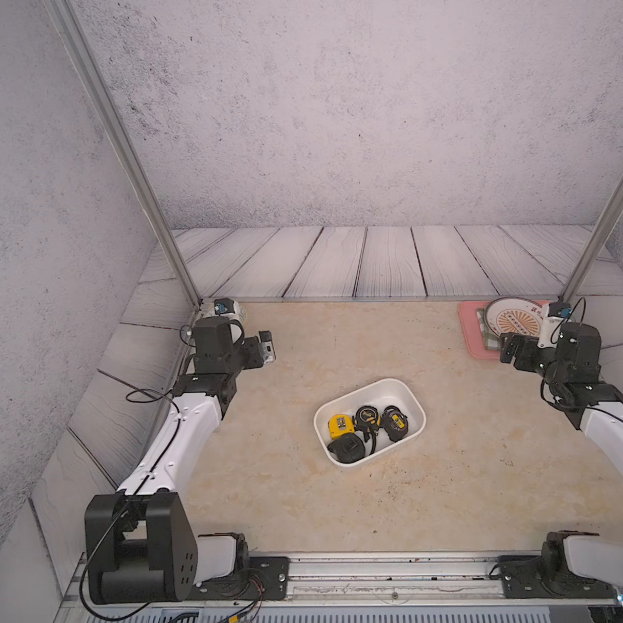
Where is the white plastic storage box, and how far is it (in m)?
(390, 392), 0.968 m
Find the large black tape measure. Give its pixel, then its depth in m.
(349, 447), 0.879 m
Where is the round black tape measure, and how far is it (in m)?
(367, 419), 0.930 m
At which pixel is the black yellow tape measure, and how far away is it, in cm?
(395, 424), 91.8 cm
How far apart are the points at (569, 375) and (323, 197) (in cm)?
71.3
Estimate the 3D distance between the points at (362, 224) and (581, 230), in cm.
61.1
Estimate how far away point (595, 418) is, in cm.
56.5
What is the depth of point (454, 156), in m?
0.941
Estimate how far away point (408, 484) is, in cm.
87.0
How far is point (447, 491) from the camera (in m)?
0.857
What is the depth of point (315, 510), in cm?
84.0
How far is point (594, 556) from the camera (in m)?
0.574
